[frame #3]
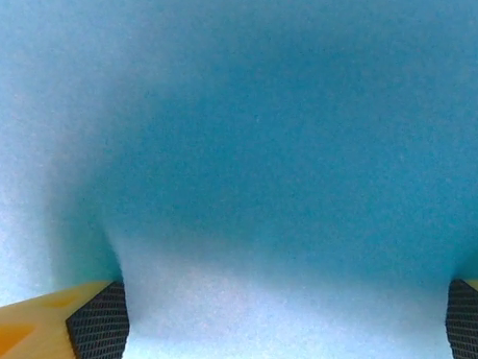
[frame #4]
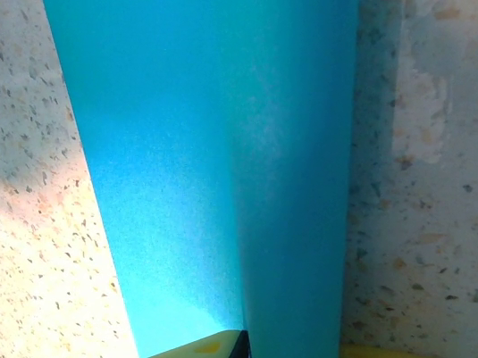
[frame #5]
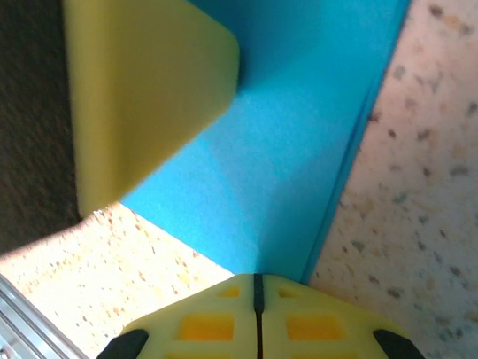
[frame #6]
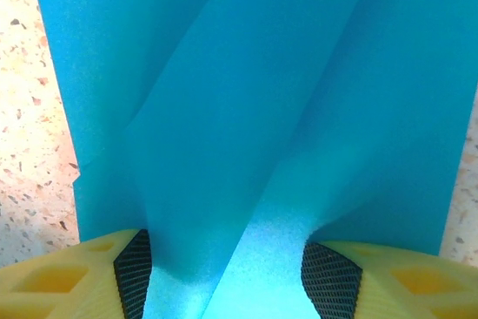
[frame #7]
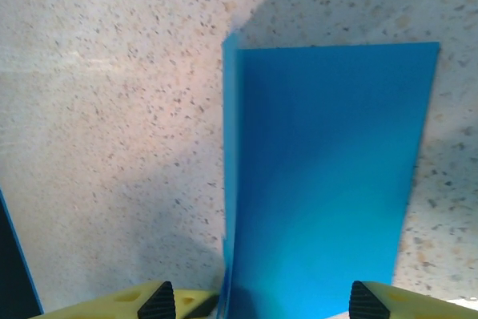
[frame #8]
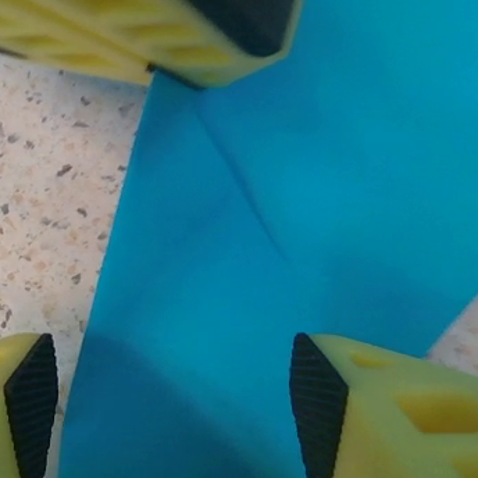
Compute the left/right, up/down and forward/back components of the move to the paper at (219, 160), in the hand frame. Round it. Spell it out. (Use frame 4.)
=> one centimetre left, five centimetres up, one centimetre forward
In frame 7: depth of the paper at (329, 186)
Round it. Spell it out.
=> thirteen centimetres
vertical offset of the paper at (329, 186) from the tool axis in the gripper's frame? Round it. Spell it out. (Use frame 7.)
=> one centimetre up
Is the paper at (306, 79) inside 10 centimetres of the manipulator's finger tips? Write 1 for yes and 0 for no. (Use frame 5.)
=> 1
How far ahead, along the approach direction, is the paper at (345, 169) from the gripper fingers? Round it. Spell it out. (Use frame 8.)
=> six centimetres
